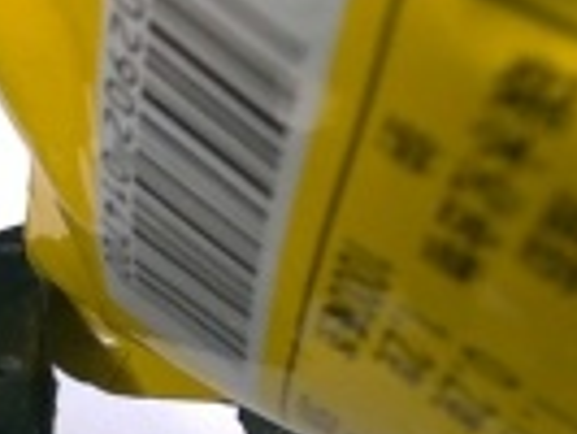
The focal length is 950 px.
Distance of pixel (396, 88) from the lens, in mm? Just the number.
50

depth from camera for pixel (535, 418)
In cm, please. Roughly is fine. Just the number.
6

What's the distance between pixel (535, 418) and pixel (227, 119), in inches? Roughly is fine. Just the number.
1

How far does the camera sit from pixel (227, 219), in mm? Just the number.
62

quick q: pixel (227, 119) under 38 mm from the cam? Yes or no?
No.

